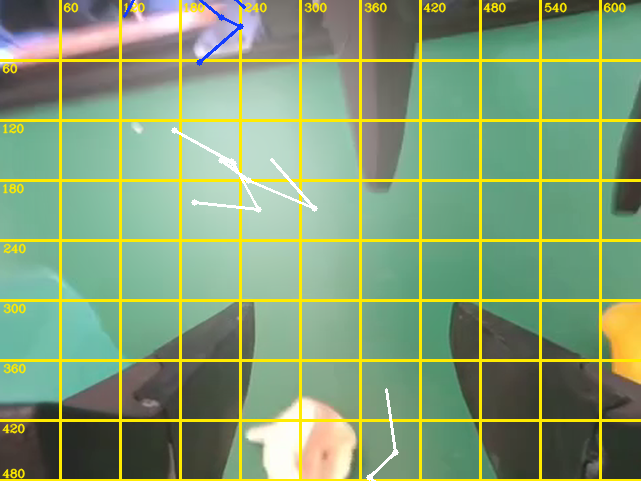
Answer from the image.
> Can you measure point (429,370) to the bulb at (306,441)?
0.053m
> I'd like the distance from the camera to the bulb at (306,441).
0.145m
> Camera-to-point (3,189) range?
0.325m
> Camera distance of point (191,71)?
0.366m
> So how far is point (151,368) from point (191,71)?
0.350m
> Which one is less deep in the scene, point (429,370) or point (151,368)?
Point (151,368)
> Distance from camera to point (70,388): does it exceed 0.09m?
Yes
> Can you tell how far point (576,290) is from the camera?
0.172m
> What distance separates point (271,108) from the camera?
0.308m
